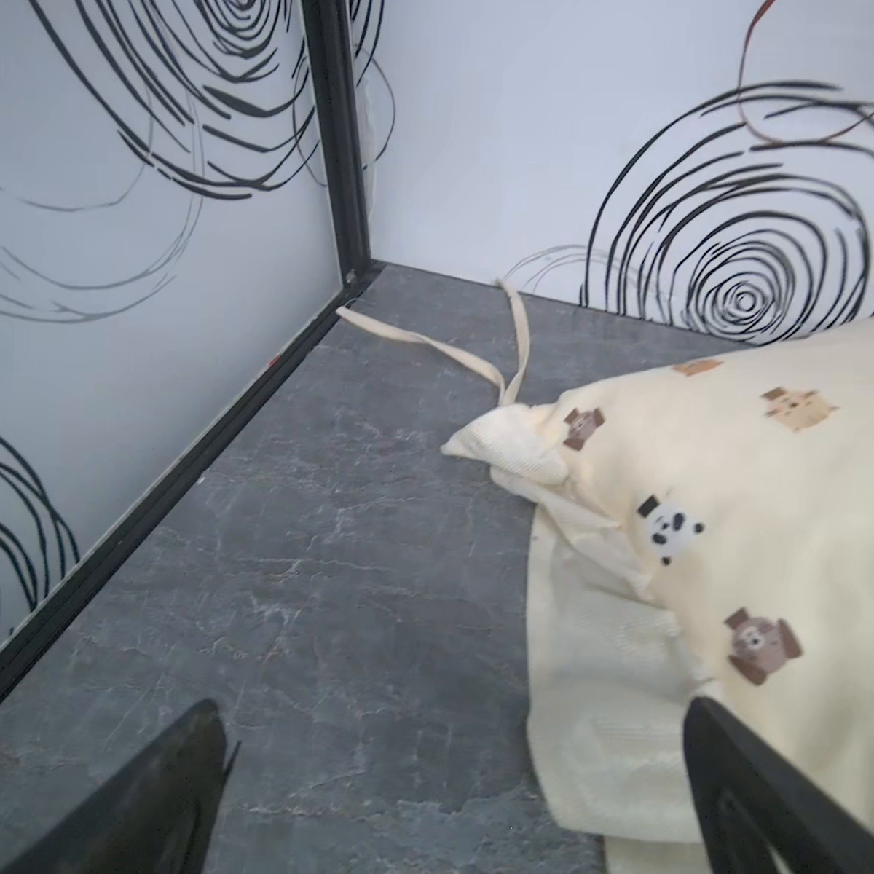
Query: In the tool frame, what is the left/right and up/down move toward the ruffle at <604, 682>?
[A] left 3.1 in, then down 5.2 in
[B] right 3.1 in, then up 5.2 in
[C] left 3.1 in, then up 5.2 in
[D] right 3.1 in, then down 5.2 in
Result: D
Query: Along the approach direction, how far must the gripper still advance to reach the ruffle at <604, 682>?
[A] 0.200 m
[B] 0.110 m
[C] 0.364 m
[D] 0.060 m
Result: B
